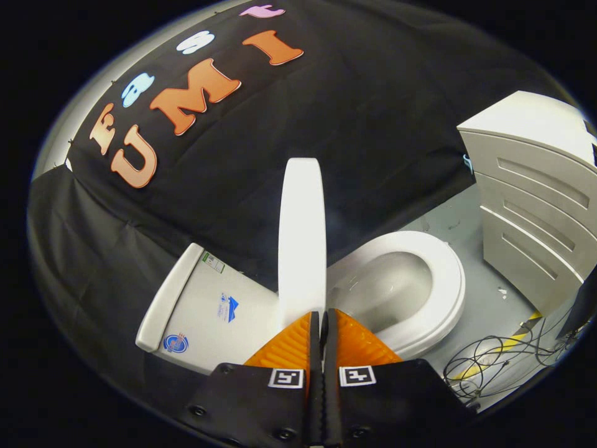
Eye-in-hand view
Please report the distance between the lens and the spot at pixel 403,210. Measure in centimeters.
Depth: 107.1 centimeters.

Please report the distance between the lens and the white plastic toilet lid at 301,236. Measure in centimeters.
Depth: 14.9 centimeters.

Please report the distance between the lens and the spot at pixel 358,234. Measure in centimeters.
Depth: 117.0 centimeters.

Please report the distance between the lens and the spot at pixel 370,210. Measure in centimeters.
Depth: 106.5 centimeters.

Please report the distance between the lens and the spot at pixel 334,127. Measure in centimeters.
Depth: 80.8 centimeters.

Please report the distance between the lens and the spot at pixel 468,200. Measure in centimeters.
Depth: 83.5 centimeters.

